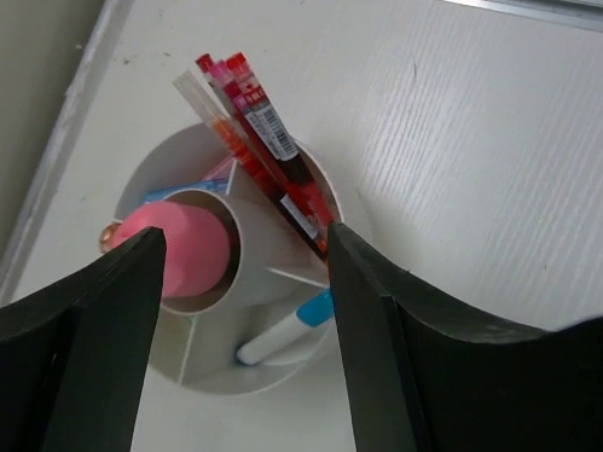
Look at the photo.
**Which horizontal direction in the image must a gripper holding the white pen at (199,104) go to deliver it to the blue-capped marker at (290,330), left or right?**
Right

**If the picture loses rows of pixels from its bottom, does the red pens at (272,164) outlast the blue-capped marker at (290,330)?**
Yes

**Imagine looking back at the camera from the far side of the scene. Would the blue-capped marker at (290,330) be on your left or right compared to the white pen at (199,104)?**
Left

